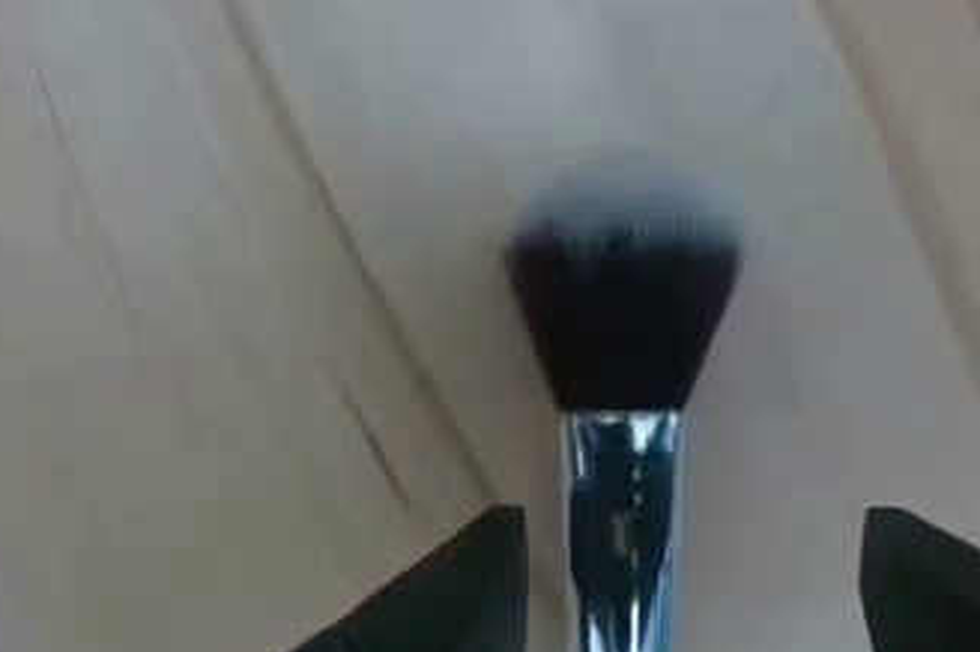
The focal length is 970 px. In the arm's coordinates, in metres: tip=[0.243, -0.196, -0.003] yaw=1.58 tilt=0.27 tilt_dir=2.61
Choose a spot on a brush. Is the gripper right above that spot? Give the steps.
Brush: pixel (622, 429)
Where the gripper would land: (683, 521)
Gap right in the picture ≈ -0.008 m
Gap up in the picture ≈ 0.011 m
Picture right, in the arm's axes = (cos(yaw), sin(yaw)) = (cos(1.58), sin(1.58)) = (-0.009, 1.000)
Picture up, in the arm's axes = (-sin(yaw), cos(yaw)) = (-1.000, -0.009)
Move = gap right × picture right + gap up × picture up = -0.008 × (-0.009, 1.000) + 0.011 × (-1.000, -0.009) = (-0.011, -0.008) m
Target = tip + move = (0.243, -0.196) + (-0.011, -0.008) = (0.232, -0.204) m
Distance to move = √((-0.011)² + (-0.008)²) = 0.014 m
Lined up (within 0.02 m)? 0.014 < 0.02, so yes
